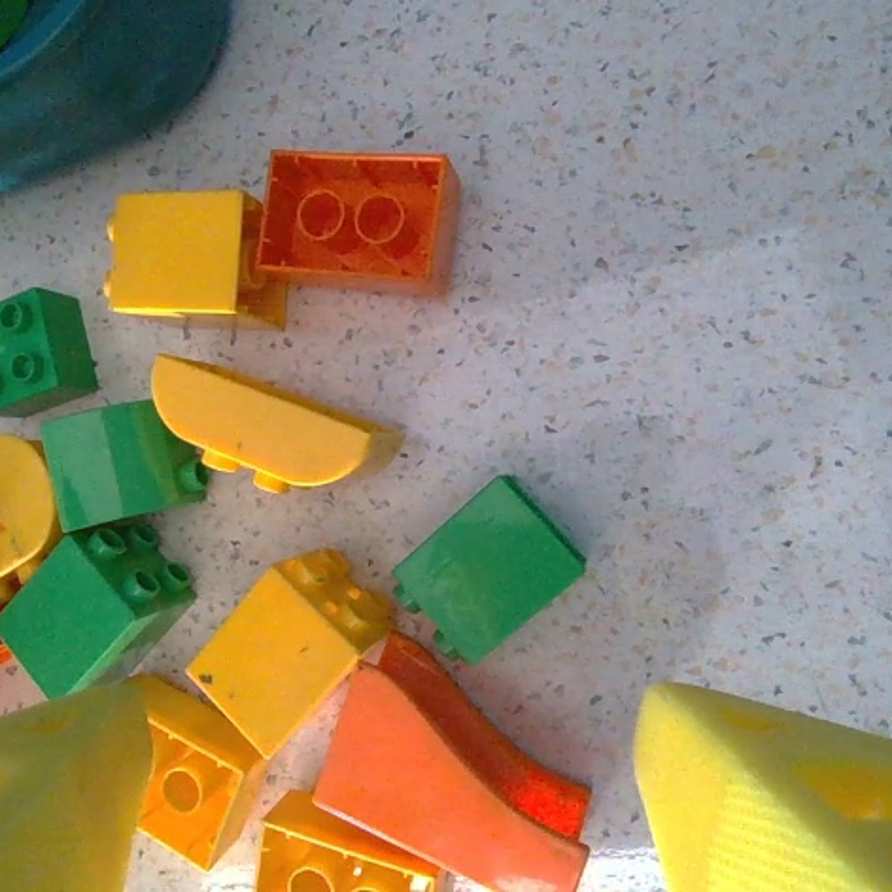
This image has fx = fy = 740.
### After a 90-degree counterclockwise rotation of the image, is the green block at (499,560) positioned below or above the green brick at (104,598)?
Above

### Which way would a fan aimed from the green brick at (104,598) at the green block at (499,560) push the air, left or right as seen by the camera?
Right

